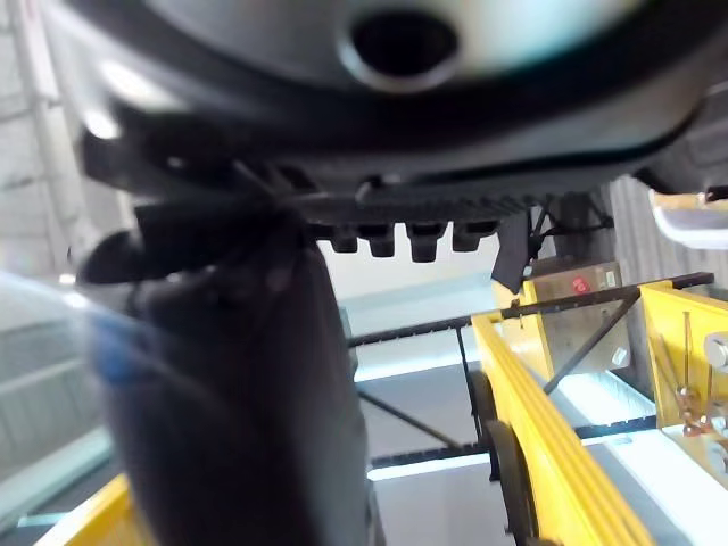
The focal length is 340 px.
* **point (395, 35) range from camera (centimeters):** 4.3
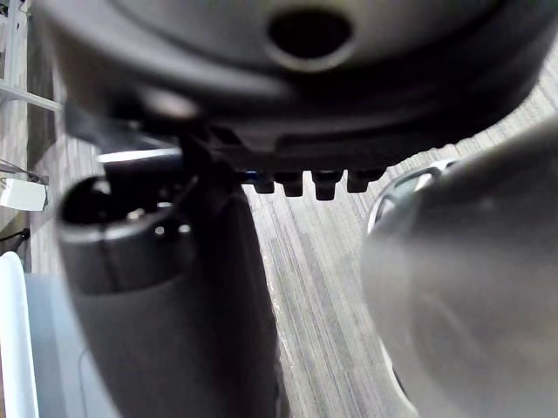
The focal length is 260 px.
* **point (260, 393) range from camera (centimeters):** 6.8
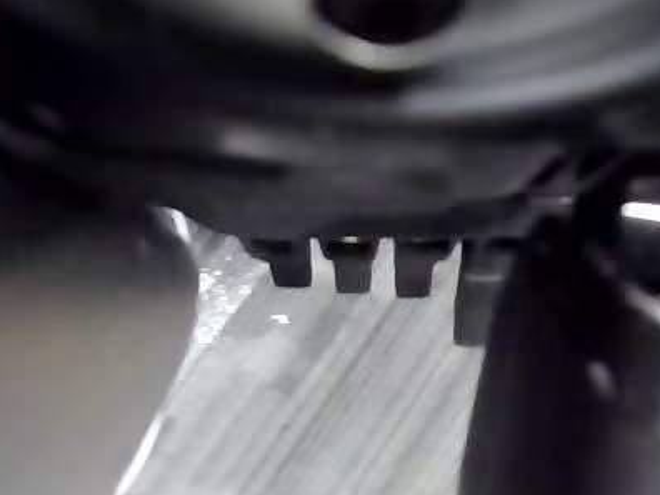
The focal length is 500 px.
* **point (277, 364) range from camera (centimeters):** 62.5
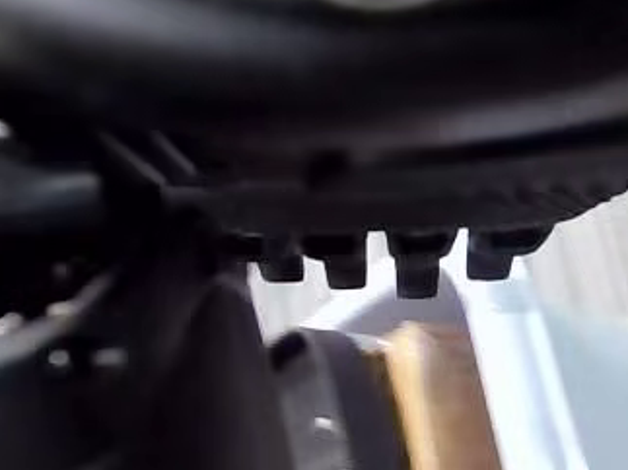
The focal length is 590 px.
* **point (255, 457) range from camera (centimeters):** 6.1
